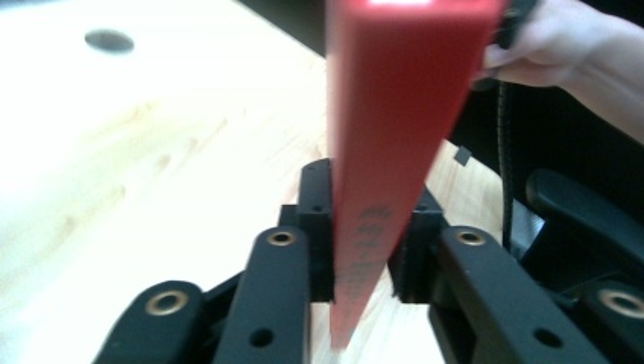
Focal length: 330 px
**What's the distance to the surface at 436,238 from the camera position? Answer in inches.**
About 3.2 in.

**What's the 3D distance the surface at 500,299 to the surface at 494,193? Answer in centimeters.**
About 48.3 cm.

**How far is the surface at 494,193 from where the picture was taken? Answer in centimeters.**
About 48.3 cm.

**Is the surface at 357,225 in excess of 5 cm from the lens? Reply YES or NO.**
YES.

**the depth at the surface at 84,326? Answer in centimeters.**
About 20.2 cm.

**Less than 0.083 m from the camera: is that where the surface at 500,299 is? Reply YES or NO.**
YES.

